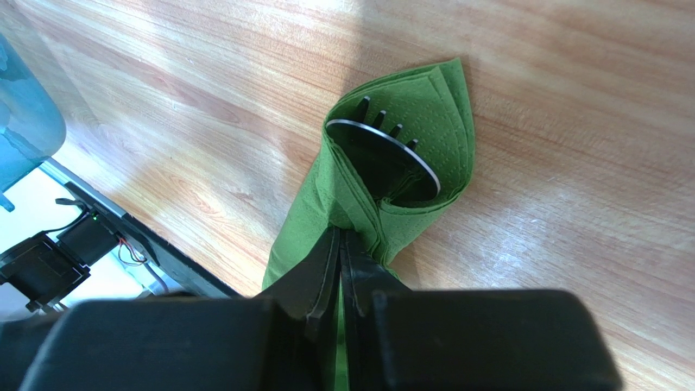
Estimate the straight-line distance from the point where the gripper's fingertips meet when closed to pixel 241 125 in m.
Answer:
0.07

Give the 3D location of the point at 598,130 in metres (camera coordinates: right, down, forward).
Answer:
(0.055, -0.014, 0.074)

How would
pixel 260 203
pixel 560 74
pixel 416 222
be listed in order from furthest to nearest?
pixel 260 203 > pixel 416 222 > pixel 560 74

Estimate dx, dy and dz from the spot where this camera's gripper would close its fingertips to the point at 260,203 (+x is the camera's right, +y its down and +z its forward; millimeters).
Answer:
(-45, -12, 47)

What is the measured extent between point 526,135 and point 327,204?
7.2 centimetres

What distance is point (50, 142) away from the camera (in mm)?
302

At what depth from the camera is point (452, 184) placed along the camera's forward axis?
10.3cm

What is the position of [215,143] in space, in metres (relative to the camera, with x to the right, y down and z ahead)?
(-0.065, -0.026, 0.180)

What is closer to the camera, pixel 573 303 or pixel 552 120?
pixel 573 303

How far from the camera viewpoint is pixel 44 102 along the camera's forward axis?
294 millimetres

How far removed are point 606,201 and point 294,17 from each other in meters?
0.10

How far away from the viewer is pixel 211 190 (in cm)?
22.6

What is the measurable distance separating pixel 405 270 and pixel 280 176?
0.07m

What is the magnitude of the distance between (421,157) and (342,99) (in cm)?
3.0

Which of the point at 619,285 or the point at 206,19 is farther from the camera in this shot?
the point at 206,19

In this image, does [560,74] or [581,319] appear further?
[560,74]

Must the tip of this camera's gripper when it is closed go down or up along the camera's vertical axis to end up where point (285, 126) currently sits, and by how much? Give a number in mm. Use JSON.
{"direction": "up", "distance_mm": 44}

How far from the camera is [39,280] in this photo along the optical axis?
0.45m

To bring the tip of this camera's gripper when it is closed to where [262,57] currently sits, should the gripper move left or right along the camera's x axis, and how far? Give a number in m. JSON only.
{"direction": "left", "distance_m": 0.027}

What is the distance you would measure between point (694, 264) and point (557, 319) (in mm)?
79

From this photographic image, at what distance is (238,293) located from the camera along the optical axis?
396 mm

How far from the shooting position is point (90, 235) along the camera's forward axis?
50.4cm

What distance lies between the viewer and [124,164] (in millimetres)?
308

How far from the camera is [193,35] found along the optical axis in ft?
0.43

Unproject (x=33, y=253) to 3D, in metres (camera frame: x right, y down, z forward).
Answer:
(-0.406, 0.077, 0.455)

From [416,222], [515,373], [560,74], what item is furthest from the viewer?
[416,222]

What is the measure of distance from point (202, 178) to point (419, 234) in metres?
0.15
